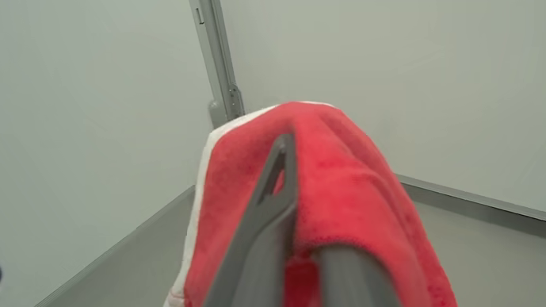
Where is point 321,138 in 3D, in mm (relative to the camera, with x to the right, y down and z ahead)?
(14, -4, 110)

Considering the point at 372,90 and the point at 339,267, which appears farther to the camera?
the point at 372,90

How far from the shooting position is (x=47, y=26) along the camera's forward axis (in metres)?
0.608

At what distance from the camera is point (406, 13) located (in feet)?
2.208

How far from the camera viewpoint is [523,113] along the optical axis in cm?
64.4

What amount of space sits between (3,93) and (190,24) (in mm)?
379

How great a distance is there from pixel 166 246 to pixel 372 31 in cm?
65.2

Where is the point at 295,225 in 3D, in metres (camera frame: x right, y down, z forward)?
(0.005, 0.016, 0.088)

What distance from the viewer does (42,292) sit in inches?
28.54

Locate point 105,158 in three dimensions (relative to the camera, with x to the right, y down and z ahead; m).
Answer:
(-0.316, 0.008, 0.754)

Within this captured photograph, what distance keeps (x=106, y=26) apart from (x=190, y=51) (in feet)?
0.654

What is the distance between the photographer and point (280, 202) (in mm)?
93

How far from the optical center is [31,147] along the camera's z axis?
0.643 m

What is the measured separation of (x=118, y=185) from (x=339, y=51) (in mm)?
524

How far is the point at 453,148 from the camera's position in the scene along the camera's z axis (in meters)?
0.757

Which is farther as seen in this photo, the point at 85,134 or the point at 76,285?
the point at 76,285

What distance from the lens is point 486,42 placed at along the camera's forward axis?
0.621 meters

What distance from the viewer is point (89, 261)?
2.584 feet

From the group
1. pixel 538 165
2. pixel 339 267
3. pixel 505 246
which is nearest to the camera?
pixel 339 267

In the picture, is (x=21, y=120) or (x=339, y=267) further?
(x=21, y=120)

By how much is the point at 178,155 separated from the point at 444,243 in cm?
59.6

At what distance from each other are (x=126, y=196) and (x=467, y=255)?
686 mm

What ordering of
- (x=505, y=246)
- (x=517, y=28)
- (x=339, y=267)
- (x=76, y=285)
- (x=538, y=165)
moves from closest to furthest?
(x=339, y=267)
(x=517, y=28)
(x=538, y=165)
(x=505, y=246)
(x=76, y=285)
